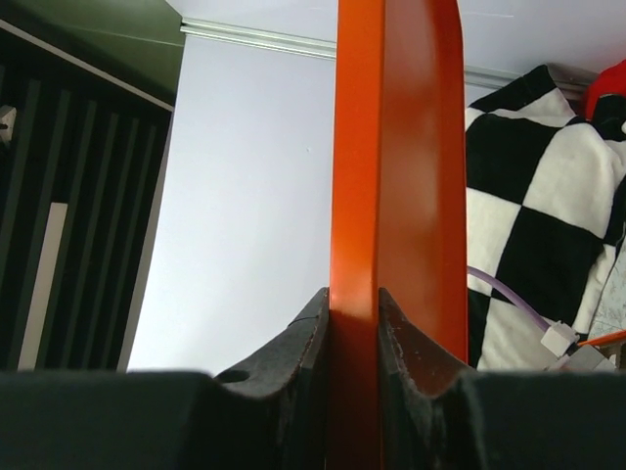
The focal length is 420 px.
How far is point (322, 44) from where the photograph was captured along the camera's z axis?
0.91 metres

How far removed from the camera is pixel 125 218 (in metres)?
2.50

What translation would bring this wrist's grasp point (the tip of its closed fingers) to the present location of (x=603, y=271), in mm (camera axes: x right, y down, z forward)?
(420, 35, 439)

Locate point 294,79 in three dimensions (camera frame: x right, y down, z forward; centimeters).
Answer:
(-3.8, -34.5, 95.3)

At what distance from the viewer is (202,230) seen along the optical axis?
3.381ft

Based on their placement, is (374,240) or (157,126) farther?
(157,126)

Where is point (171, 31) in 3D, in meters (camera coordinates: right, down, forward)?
(-0.521, -0.757, 1.637)

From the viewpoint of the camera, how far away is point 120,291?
2564 mm

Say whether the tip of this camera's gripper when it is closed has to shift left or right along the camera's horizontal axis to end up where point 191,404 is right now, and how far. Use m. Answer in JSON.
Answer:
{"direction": "left", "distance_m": 0.024}

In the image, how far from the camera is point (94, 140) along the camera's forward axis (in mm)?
2244

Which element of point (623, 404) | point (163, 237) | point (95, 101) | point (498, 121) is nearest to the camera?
point (623, 404)

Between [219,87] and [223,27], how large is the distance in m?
0.13

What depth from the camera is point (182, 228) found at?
1047 mm

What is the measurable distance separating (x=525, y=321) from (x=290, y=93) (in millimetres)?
676

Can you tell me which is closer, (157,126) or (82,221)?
(82,221)

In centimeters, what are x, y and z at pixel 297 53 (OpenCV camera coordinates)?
(-3.1, -40.3, 95.0)

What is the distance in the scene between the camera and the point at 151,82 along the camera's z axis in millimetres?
2305

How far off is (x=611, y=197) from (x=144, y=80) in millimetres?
2263

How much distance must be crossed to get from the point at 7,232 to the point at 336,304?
7.236 ft

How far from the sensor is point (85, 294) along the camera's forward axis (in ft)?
7.85

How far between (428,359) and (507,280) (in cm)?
61.7

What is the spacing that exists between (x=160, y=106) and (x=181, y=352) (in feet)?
5.73

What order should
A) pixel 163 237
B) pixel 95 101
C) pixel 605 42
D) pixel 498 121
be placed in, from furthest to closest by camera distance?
pixel 95 101, pixel 163 237, pixel 498 121, pixel 605 42

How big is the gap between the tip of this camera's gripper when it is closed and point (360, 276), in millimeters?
35

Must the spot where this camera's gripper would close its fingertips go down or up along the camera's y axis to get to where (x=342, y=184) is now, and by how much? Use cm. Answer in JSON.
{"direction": "up", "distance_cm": 3.4}

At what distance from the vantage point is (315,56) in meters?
0.94

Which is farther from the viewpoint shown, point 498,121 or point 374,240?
point 498,121
